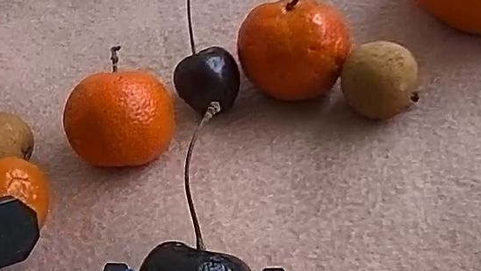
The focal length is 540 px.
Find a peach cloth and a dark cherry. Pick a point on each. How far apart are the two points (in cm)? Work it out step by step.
Peach cloth: at (466, 240), depth ≈ 14.2 cm
Dark cherry: at (205, 77), depth ≈ 18.7 cm
Gap across the image ≈ 9.2 cm
Depth gap = 18.7 - 14.2 = 4.5 cm
Total distance = √(gap across the image² + depth gap²) = √(9.2² + 4.5²) = 10.2 cm
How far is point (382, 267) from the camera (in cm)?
14.3
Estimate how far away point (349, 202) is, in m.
0.160
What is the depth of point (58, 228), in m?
0.173
